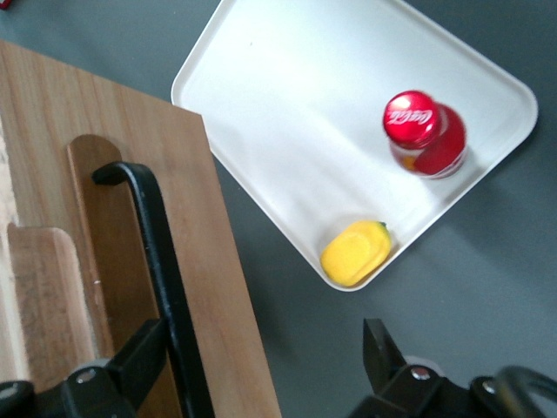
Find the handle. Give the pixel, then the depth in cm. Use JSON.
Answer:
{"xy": [157, 252], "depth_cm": 14.3}

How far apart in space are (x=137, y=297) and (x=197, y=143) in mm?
125

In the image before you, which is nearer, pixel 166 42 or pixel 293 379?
pixel 293 379

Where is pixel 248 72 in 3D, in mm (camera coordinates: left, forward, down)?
(44, 431, -176)

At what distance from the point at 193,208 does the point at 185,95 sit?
0.32 meters

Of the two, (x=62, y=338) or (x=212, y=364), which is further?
(x=212, y=364)

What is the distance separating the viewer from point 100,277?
0.477 ft

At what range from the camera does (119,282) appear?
0.15 m

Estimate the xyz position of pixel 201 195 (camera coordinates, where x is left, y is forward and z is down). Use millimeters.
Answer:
(55, 227, -10)

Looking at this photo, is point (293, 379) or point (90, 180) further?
point (293, 379)

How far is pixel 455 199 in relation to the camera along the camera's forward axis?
0.33 meters

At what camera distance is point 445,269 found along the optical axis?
33.4 centimetres

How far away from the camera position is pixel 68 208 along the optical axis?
148mm

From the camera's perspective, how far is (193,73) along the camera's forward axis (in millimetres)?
472

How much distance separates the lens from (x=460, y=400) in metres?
0.09

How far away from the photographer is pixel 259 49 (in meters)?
0.42

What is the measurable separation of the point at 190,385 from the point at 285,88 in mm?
354

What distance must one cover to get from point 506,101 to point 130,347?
1.157ft
